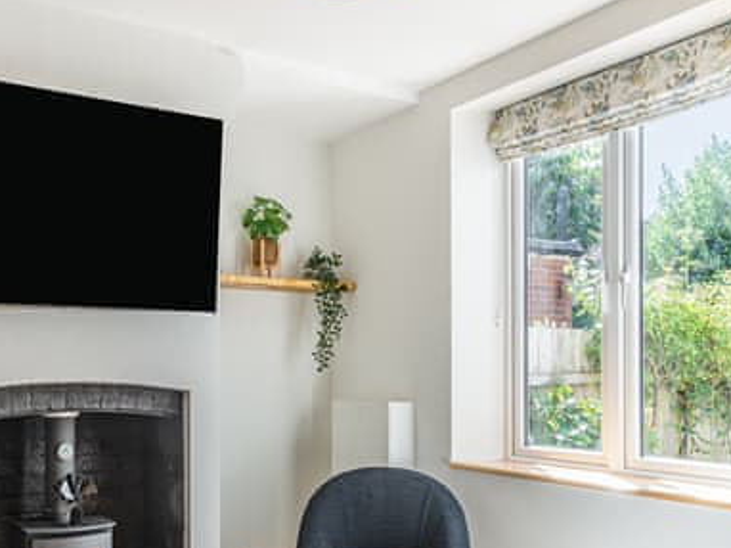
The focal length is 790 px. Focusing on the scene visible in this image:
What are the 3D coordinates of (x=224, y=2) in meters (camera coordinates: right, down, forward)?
(-0.53, -0.98, 2.99)

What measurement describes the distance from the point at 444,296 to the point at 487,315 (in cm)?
24

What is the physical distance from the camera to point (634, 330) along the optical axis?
10.9 ft

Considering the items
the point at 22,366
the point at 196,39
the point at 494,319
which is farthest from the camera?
the point at 494,319

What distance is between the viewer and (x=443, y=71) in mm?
3797

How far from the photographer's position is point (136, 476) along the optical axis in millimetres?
3361

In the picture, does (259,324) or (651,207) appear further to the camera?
(259,324)

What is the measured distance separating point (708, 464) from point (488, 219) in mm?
1420

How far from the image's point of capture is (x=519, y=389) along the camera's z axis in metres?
3.78

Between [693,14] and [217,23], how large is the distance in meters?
1.65

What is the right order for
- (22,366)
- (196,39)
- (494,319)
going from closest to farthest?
(22,366)
(196,39)
(494,319)

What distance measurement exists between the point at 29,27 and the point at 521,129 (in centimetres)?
209

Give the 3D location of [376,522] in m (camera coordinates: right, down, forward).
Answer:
(0.04, 1.04, 3.30)

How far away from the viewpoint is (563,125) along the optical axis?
3549mm

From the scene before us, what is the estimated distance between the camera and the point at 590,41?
3.31 m

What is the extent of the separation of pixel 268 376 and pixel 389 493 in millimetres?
1053

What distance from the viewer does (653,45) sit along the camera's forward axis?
129 inches

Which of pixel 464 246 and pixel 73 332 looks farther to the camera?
pixel 464 246

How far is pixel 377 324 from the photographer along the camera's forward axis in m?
4.09

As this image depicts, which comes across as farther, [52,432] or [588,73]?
[588,73]

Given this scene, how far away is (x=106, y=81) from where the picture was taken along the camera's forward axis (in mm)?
3017

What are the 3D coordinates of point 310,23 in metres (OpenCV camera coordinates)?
(-0.23, -0.95, 3.21)

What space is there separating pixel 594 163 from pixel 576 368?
2.78 ft
